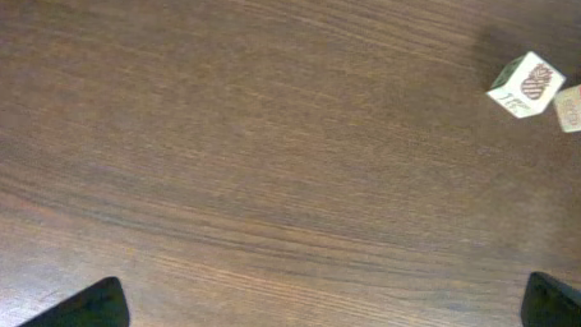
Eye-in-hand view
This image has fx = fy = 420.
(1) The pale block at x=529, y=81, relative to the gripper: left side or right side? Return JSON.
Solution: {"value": "right"}
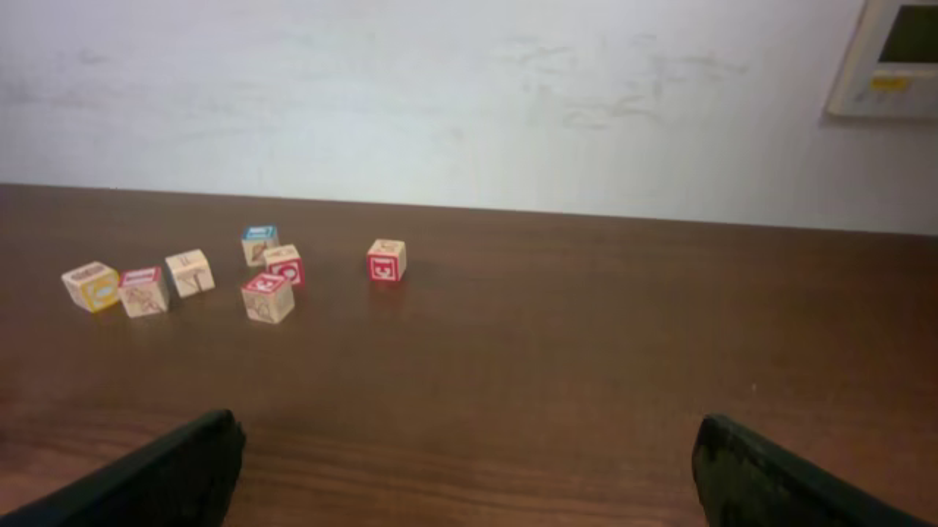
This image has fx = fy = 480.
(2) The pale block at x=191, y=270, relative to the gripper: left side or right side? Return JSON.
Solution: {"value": "left"}
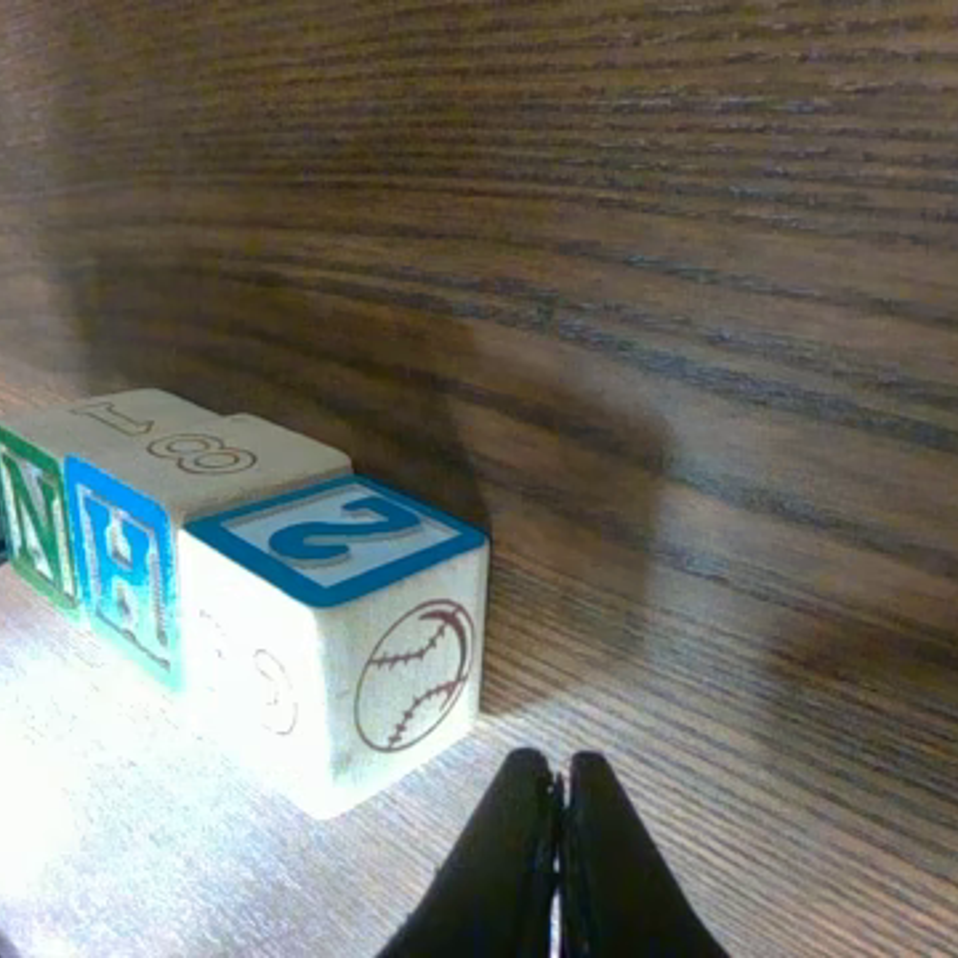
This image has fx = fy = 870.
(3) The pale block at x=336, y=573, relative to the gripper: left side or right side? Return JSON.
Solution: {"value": "left"}
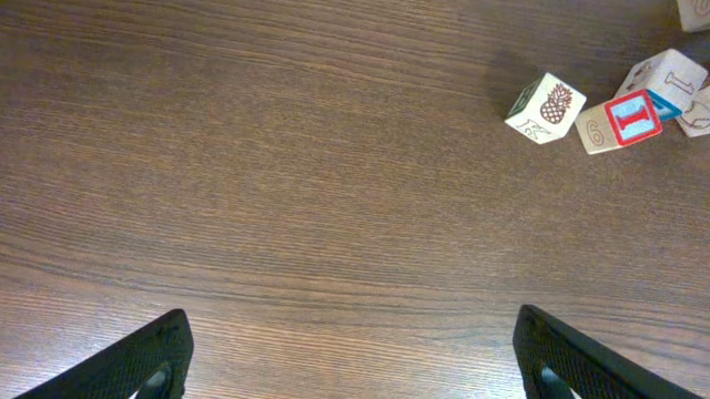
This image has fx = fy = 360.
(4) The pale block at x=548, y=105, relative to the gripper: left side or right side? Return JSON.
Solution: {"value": "right"}
